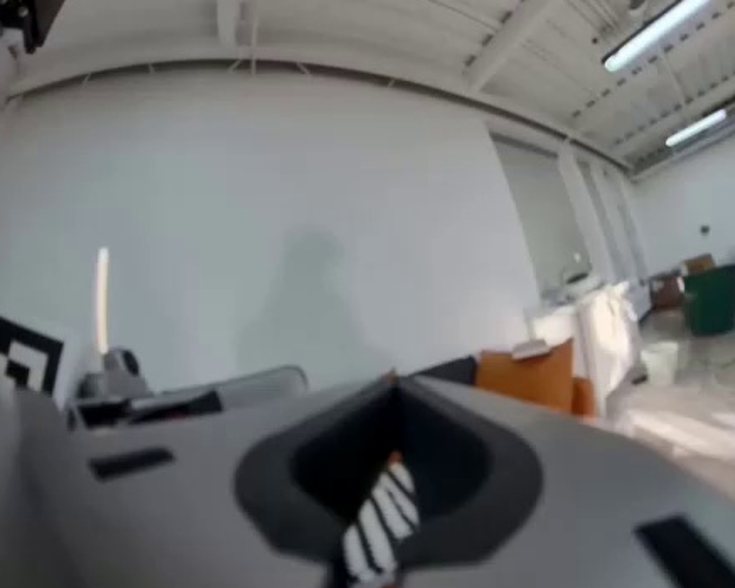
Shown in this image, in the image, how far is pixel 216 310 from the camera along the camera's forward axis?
43.96 inches

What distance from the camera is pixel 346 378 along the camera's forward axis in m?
1.248

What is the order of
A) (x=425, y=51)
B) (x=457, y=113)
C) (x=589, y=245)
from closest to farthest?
(x=425, y=51), (x=457, y=113), (x=589, y=245)

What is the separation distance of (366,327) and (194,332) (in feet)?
2.714

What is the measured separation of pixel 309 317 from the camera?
124.2cm

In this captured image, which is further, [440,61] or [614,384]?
[440,61]

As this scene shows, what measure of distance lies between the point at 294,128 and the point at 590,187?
3836 millimetres

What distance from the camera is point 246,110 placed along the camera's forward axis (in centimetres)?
128.0

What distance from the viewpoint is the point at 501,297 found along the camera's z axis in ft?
5.323

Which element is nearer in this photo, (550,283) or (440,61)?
(440,61)

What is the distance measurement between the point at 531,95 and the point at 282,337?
3232 millimetres

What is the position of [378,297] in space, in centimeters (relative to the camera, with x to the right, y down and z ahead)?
(5.8, 1.9, 136.1)

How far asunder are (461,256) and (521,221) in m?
1.120

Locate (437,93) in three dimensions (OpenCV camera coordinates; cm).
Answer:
(61.1, -180.9, 181.3)

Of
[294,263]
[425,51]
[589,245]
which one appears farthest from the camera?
[589,245]

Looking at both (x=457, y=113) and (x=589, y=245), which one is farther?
(x=589, y=245)

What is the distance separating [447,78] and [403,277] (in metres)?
1.794

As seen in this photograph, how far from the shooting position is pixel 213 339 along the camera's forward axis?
1097mm

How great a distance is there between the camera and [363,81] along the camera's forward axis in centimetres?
158.5

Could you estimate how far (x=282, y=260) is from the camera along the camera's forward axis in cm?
123.9

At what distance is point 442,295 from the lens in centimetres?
148.0

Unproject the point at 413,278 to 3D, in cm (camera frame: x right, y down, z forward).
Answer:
(26.7, -8.5, 144.1)

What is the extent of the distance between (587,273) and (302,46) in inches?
102.19
